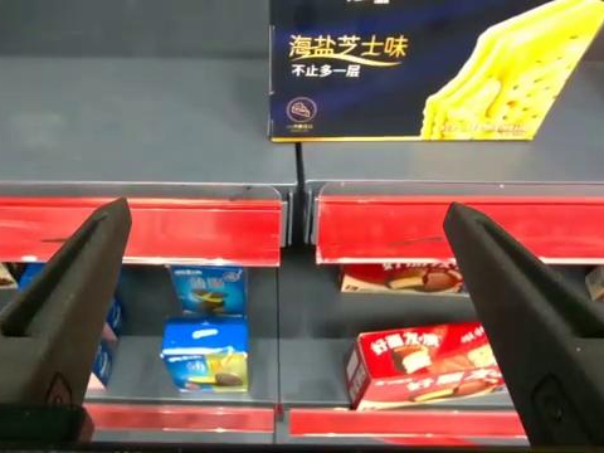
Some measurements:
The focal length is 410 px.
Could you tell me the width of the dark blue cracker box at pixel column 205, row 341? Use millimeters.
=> 97
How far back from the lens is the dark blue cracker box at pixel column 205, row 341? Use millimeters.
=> 468
